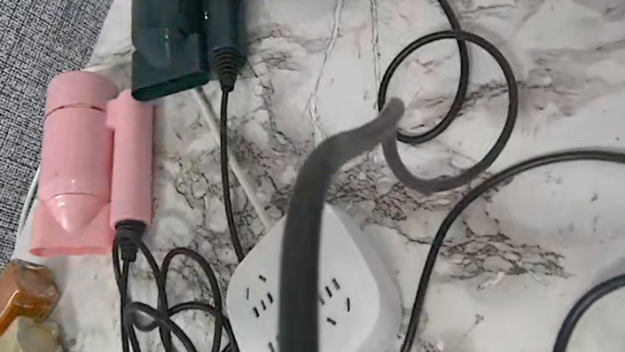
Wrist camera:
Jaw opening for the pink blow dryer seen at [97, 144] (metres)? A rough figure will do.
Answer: About 0.10 m.
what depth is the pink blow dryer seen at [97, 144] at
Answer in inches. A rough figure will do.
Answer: About 21 in from the camera.
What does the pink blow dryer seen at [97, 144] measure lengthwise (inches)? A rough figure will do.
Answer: 6 in end to end.
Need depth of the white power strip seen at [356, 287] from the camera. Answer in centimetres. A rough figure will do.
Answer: 34 cm or so.
